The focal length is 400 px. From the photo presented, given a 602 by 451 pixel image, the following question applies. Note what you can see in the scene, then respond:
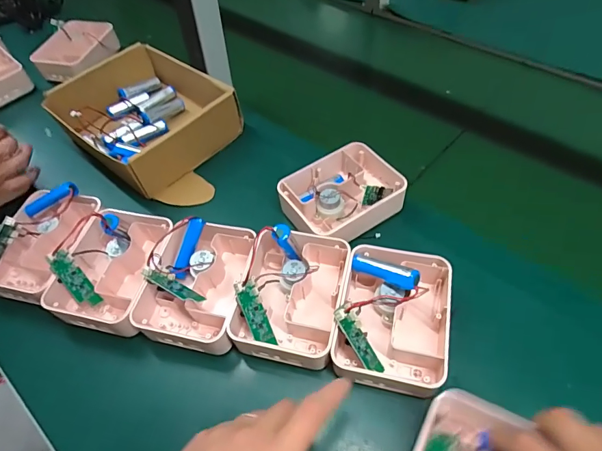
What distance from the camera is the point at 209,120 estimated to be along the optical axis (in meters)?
0.526

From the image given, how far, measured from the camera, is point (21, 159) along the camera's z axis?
49.2cm

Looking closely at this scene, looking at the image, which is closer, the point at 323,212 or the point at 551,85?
the point at 323,212

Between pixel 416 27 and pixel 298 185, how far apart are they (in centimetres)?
57.4

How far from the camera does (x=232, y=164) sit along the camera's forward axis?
563 millimetres

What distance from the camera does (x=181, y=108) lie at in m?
0.613

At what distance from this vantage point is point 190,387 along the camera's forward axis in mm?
387

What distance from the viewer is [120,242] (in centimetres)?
44.0

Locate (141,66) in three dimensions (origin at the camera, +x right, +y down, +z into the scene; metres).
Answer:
(-0.249, -0.249, 0.630)

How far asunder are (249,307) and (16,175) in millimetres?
335

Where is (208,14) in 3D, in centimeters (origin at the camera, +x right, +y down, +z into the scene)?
(-11.7, -26.9, 51.3)

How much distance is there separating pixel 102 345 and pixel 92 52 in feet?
1.688

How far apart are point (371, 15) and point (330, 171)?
0.524 metres

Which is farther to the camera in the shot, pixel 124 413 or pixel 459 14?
pixel 459 14

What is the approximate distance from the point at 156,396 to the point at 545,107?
0.856m

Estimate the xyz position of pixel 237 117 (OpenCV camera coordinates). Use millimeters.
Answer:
(-89, -151, 565)

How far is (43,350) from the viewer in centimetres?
41.6

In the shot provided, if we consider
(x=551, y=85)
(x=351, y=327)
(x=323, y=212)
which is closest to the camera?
(x=351, y=327)

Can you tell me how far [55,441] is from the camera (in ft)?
1.216

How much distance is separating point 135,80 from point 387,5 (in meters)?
0.512

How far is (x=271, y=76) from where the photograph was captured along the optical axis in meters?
0.663

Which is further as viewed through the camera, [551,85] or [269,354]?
[551,85]

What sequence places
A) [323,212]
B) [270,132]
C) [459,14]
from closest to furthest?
1. [323,212]
2. [270,132]
3. [459,14]
